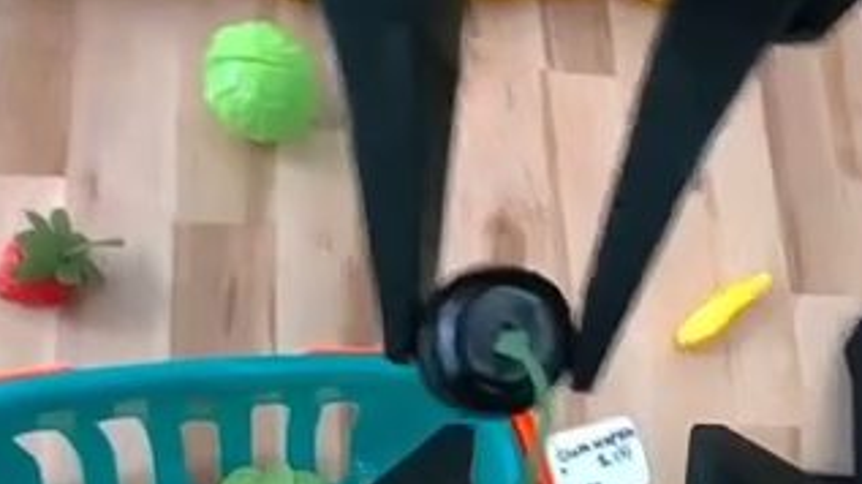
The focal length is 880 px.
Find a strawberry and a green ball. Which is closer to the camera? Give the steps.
Strawberry: at (42, 273), depth ≈ 34.2 cm
Green ball: at (259, 69), depth ≈ 37.8 cm
Depths: 34.2 < 37.8
Answer: strawberry
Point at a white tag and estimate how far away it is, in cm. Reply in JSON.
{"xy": [599, 463], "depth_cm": 41.3}
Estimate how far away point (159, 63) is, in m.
0.405
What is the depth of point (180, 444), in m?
0.352
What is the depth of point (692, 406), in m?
0.440
